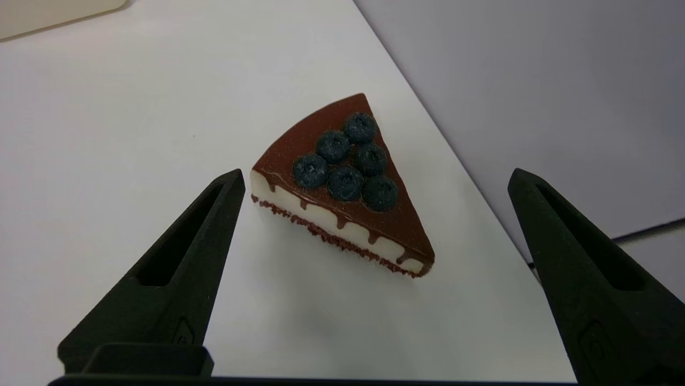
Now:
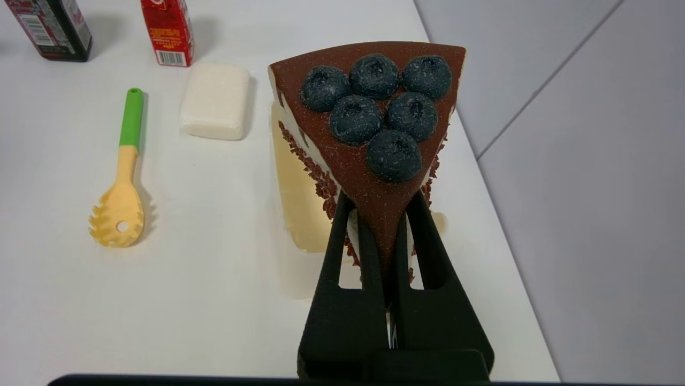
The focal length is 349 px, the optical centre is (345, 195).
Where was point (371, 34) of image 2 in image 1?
out of view
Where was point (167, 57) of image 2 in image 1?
out of view
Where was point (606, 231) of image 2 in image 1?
out of view
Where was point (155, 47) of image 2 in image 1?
out of view
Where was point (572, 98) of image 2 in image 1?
out of view
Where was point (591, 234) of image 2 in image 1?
out of view
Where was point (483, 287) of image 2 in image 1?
out of view
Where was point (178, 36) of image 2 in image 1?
out of view
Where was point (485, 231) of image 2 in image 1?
out of view
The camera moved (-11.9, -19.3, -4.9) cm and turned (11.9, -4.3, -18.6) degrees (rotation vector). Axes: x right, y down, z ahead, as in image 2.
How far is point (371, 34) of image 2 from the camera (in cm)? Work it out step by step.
Match in image 1: out of view, so can't triangulate
Estimated depth ≈ 49.5 cm
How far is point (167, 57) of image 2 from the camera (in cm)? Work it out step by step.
Match in image 1: out of view, so can't triangulate
Estimated depth ≈ 37.8 cm
